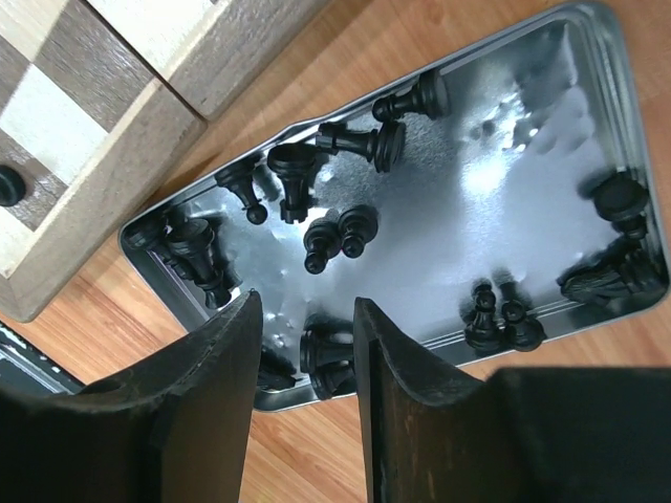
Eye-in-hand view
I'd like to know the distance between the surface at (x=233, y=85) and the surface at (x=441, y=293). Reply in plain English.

Measured point to point, the surface at (x=233, y=85) and the surface at (x=441, y=293) are 118 mm apart.

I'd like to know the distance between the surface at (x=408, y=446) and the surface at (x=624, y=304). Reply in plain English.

Measured point to point, the surface at (x=408, y=446) and the surface at (x=624, y=304) are 156 mm apart.

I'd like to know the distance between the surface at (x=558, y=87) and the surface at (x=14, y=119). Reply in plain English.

Measured point to point, the surface at (x=558, y=87) and the surface at (x=14, y=119) are 183 mm apart.

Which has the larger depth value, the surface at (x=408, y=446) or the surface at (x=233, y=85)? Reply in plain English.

Checking the surface at (x=408, y=446) against the surface at (x=233, y=85), the farther from the camera turns out to be the surface at (x=233, y=85).

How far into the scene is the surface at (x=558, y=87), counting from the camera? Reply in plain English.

The surface at (x=558, y=87) lies at roughly 146 mm from the camera.

